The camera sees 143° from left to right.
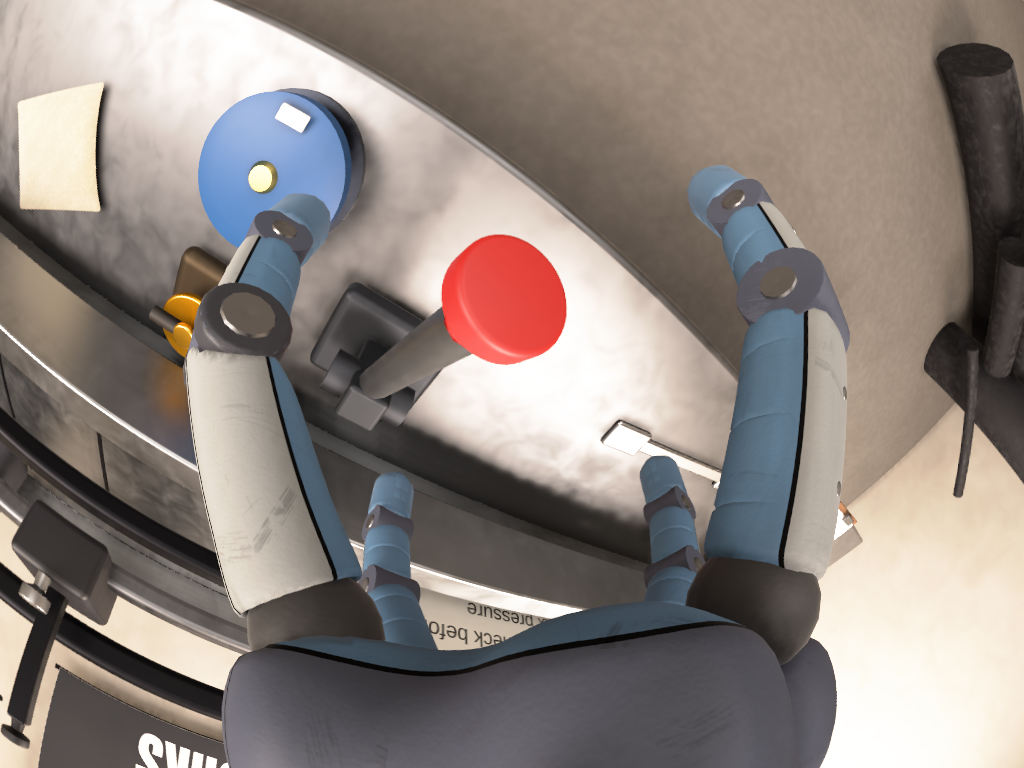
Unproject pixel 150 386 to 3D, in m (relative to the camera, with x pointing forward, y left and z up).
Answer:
(0.375, 0.453, -0.003)

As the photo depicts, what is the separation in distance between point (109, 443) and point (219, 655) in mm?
3218

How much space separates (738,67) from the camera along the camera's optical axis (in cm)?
94.0

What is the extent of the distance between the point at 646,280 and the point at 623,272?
38 mm

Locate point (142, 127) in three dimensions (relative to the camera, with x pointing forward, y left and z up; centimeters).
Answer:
(29.8, 47.5, 33.0)

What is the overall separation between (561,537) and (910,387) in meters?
2.963

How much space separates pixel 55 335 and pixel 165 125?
0.301 metres

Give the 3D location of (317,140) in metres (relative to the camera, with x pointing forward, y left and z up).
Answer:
(0.314, 0.186, 0.232)

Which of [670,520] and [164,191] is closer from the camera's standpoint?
[670,520]

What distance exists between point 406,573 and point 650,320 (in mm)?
493

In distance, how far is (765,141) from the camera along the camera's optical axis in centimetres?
109.7

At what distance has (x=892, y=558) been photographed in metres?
2.190

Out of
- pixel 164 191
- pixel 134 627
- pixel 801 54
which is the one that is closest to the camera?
pixel 164 191

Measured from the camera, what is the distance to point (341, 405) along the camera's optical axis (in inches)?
16.32

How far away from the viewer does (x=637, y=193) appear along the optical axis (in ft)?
4.029

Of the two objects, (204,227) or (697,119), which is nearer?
(204,227)

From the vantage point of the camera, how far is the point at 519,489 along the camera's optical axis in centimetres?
73.5

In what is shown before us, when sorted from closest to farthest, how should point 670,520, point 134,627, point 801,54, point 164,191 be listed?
1. point 670,520
2. point 164,191
3. point 801,54
4. point 134,627

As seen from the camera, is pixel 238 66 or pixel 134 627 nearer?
pixel 238 66

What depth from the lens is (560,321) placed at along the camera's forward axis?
209mm

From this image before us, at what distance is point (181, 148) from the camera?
1.091 ft

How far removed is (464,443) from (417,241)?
33.2cm

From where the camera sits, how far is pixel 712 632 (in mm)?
26
